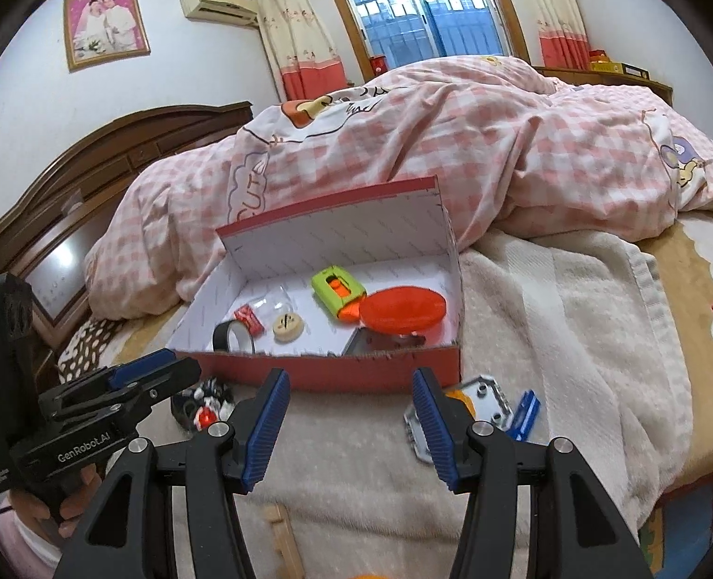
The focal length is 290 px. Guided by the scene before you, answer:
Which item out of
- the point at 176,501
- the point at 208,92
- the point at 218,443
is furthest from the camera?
the point at 208,92

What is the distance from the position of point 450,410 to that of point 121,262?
56.6cm

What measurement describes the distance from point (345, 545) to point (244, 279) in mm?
345

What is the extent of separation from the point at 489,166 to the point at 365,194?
0.434 ft

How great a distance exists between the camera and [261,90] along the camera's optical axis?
1.895 meters

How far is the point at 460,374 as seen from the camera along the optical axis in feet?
0.563

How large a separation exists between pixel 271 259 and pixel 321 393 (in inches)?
7.94

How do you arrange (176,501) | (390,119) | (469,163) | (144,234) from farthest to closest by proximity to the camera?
(144,234)
(390,119)
(469,163)
(176,501)

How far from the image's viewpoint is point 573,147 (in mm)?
207

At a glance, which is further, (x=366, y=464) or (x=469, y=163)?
(x=469, y=163)

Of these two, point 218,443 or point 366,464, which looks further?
point 366,464

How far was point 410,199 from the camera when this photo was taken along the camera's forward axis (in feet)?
0.868

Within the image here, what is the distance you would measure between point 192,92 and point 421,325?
195.8 cm

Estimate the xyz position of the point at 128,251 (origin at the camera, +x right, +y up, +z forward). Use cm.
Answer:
(-41.6, 7.4, 39.8)

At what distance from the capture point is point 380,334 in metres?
0.238

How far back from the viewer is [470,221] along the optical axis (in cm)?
27.4

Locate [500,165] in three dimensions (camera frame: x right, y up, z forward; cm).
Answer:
(14.3, 12.5, 24.1)

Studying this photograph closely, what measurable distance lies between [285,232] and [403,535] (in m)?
0.312

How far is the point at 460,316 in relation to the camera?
0.542 ft

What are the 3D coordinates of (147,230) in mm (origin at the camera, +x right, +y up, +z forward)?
(-363, 107, 393)

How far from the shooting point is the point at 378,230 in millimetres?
299

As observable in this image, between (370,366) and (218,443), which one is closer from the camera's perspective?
(218,443)

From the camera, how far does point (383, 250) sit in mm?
316
